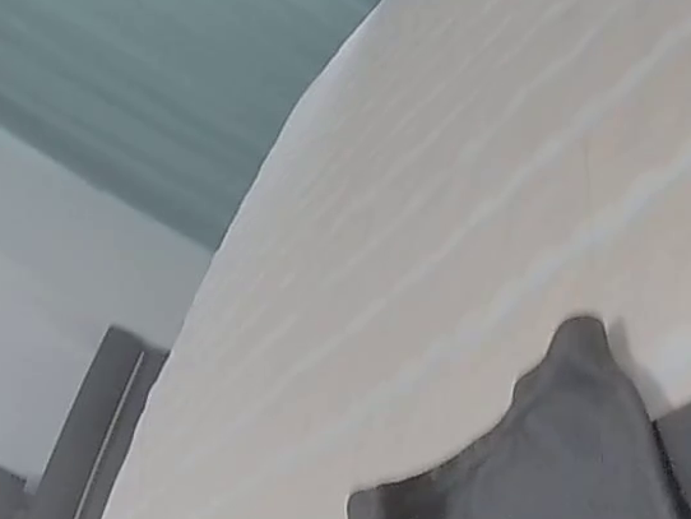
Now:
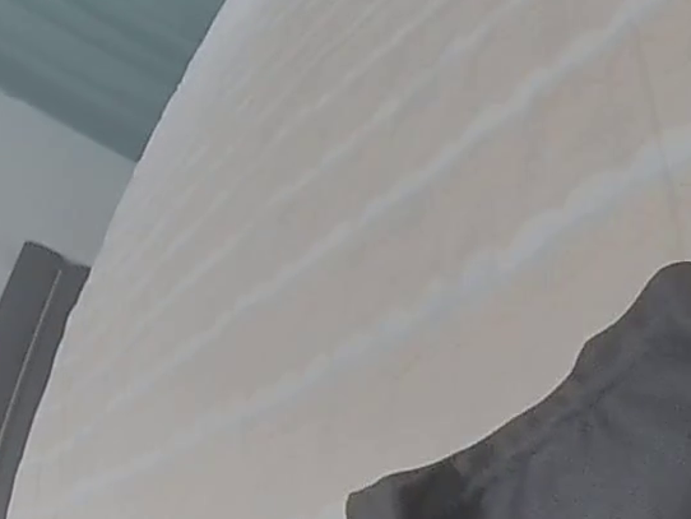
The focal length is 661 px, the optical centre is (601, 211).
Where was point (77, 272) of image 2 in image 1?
[156, 355]
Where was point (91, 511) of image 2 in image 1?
out of view
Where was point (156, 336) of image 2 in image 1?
[226, 401]
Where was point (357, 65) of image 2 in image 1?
[396, 165]
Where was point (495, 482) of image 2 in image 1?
[456, 486]
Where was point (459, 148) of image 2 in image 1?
[461, 234]
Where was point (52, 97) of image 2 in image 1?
[137, 190]
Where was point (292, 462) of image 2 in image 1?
[326, 490]
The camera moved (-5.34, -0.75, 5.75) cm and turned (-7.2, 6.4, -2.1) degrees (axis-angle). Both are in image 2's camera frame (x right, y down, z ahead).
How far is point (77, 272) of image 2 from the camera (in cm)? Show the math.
In image 1: (156, 355)
Lens distortion: too large to triangulate
Estimated depth: about 198.0 cm
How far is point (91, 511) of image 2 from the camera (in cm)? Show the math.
In image 1: out of view, so can't triangulate
Estimated depth: about 45.4 cm
